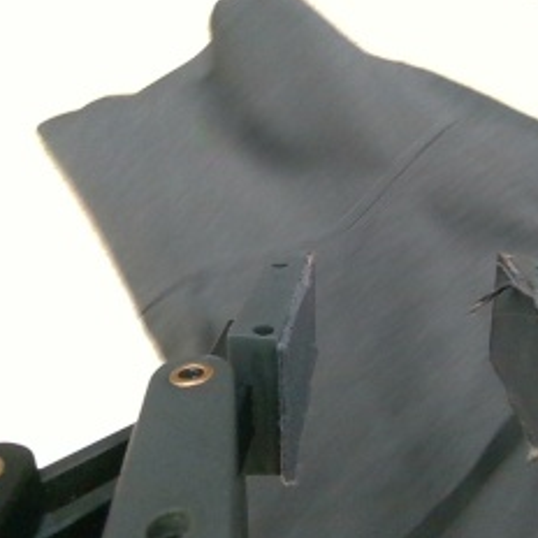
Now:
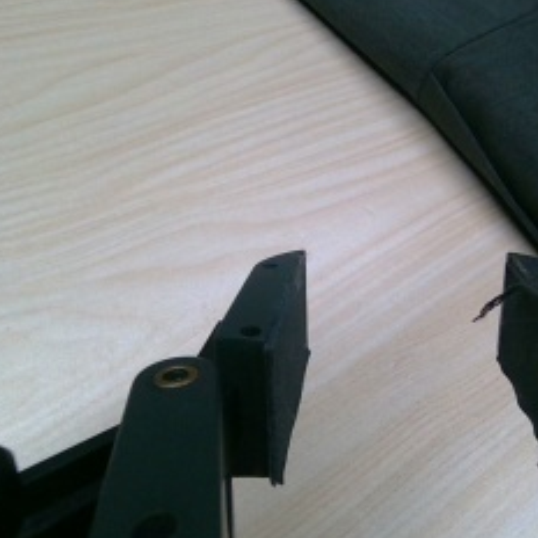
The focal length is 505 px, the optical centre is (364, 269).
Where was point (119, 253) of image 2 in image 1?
out of view
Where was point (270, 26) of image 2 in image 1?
[25, 199]
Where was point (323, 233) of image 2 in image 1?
hidden
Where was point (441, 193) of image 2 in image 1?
hidden
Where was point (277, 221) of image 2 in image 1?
hidden
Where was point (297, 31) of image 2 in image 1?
[61, 197]
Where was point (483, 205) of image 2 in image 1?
hidden
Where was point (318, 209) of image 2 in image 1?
hidden
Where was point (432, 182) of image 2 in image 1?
hidden
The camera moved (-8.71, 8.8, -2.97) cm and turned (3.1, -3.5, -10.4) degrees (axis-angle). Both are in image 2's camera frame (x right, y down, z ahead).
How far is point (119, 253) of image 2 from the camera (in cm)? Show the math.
In image 1: out of view, so can't triangulate
Estimated depth ≈ 17.9 cm
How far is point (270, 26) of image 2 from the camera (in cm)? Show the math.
In image 1: (25, 199)
Lens distortion: small
With the camera's turn undone = (25, 199) rotated by (-3.1, 3.5, 10.4) degrees = (85, 174)
Shift in x = 85 - 270 = -185 px
Pixels from centre = 85 - 364 = -279 px
Depth = (focal length · move right - pixels from centre · move ahead) / shift = (505 · (-8.71) - (-279) · (-2.97)) / (-185) = (-4398.55 - 828.63) / (-185) = -5227.18 / (-185) = 28.3 cm
